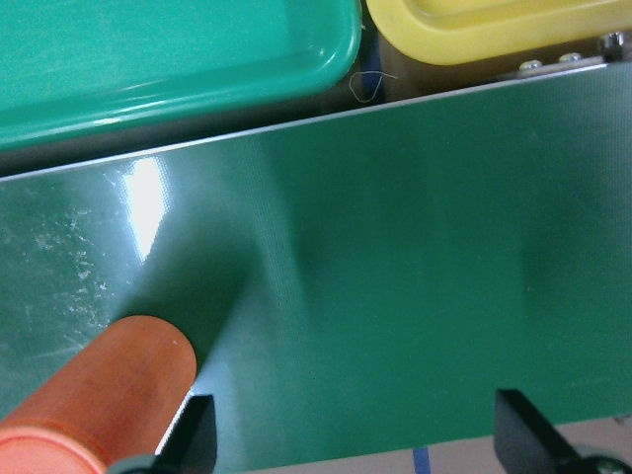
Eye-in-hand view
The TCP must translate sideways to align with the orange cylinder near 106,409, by 8 cm to the left.
